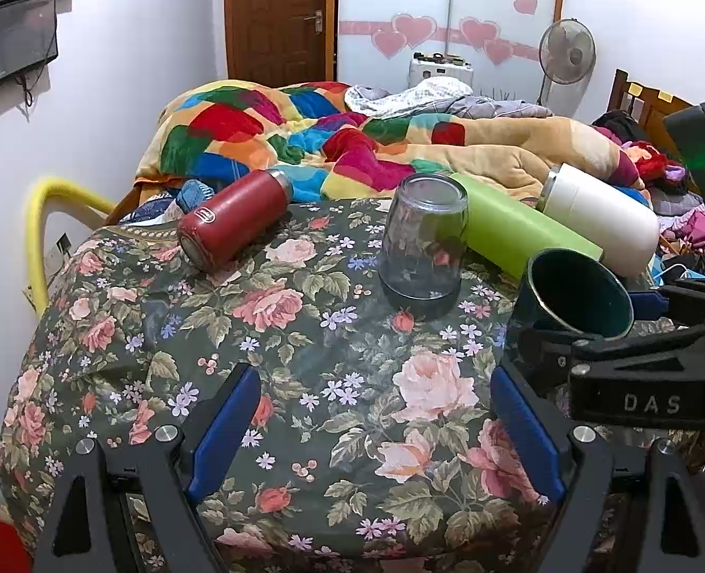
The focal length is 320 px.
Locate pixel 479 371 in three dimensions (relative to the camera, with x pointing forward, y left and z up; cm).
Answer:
(21.1, -8.9, -6.0)

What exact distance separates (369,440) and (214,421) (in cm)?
12.7

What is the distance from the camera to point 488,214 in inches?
10.02

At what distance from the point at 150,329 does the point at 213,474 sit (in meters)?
0.267

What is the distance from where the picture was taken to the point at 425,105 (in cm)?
77.4

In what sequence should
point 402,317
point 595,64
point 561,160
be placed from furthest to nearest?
point 595,64
point 561,160
point 402,317

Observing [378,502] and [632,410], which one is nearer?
[632,410]

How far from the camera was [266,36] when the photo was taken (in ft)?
6.415

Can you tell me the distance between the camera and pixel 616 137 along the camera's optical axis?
904 millimetres

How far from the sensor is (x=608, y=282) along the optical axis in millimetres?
150

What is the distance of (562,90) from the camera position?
1497 mm

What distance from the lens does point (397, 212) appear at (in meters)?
0.227

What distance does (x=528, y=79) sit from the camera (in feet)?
5.355

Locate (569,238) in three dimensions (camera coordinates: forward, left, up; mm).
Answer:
(217, -174, 38)

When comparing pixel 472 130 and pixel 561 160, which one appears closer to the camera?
pixel 561 160

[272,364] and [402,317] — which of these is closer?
[272,364]

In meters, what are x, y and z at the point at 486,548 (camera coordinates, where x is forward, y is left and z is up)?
(0.138, -0.079, -0.164)

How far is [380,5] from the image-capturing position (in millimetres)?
1409

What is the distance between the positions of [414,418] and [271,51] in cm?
280.8

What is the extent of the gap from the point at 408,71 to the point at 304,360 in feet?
6.872

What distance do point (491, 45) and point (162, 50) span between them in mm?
2067

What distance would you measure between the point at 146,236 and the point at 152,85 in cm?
154.3

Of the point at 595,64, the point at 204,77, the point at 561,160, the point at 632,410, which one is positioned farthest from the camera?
the point at 204,77
